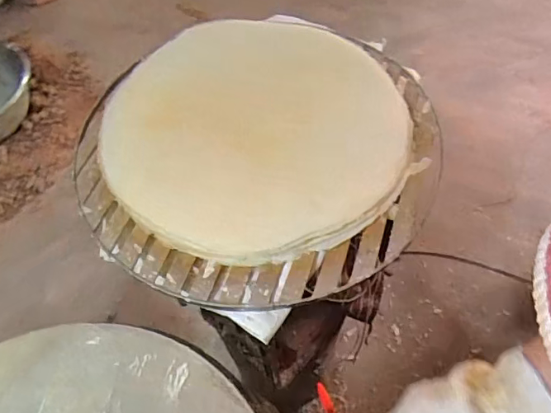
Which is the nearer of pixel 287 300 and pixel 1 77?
pixel 287 300

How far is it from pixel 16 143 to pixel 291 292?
1.759 m

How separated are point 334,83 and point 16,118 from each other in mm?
1669

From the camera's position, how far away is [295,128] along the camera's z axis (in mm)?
681

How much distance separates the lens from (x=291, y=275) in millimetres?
566

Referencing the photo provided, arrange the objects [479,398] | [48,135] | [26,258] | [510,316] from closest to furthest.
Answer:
[479,398], [510,316], [26,258], [48,135]

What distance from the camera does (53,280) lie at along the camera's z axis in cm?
161.3

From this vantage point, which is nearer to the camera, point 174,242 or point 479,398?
point 479,398

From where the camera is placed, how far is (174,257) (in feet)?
1.941

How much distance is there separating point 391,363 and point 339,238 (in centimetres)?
89.5

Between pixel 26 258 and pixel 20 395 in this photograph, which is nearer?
pixel 20 395

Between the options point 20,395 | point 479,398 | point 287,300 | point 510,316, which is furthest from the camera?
point 510,316

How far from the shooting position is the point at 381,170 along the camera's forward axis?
64.5 centimetres

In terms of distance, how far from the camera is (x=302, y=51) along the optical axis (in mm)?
735

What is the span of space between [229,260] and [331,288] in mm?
117

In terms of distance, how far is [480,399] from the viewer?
0.367 m

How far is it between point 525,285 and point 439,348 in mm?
322

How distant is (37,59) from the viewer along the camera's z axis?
7.078 ft

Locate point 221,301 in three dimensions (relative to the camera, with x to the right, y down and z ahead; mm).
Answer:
(-57, 102, 558)

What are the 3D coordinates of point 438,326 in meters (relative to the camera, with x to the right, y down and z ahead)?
(0.436, 0.323, 1.390)

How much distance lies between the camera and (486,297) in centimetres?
142.2

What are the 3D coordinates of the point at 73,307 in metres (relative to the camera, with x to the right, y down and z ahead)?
(-0.646, 0.325, 1.677)

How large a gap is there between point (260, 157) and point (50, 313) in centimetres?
128.2
